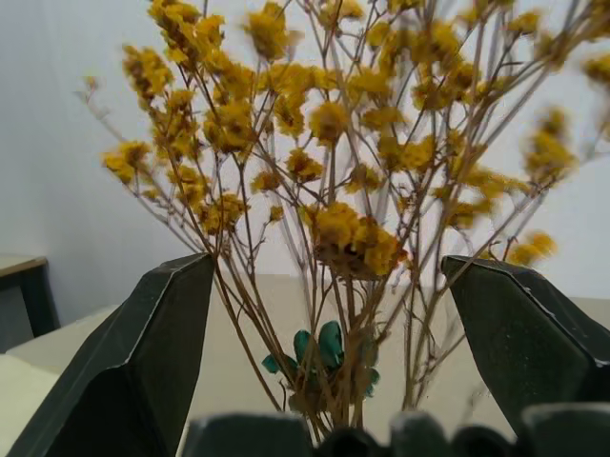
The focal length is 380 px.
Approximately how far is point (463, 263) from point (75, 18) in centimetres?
100.1

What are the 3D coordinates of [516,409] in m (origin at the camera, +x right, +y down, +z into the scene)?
(0.043, 0.036, 0.074)

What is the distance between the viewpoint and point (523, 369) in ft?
0.23

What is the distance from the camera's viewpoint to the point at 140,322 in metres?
0.06

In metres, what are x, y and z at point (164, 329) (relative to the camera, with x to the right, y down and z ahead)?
(-0.024, 0.018, 0.067)

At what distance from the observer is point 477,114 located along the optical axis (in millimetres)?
122

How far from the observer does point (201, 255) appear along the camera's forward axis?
3.95 inches

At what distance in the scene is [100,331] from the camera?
63 millimetres

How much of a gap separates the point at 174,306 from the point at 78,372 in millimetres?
20

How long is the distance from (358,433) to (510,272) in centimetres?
4.8

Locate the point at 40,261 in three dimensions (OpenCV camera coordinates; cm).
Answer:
(-72.6, 9.4, 103.8)

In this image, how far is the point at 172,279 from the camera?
0.07m

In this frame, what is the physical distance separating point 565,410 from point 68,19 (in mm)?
1060

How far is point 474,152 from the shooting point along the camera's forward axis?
13.2 cm

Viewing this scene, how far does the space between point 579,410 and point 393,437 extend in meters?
0.03

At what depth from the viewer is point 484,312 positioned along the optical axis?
85 mm

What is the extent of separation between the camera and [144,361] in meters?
0.06
